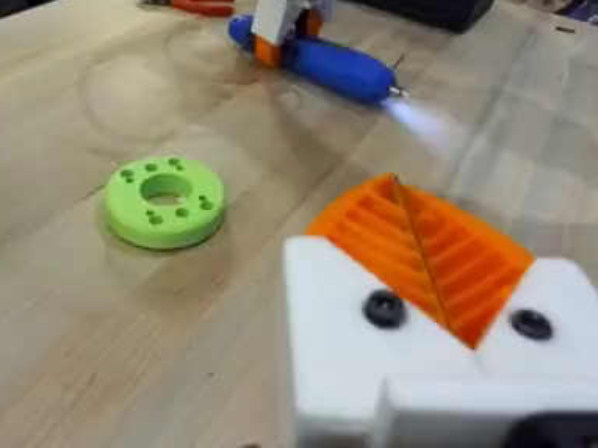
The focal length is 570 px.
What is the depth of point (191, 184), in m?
0.426
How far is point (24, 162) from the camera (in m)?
0.464
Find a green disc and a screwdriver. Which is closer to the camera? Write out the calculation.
Green disc: at (165, 204), depth ~ 43.0 cm
Screwdriver: at (332, 65), depth ~ 58.7 cm
Comparison: 43.0 < 58.7
Closer to the camera: green disc
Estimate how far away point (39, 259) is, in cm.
38.0
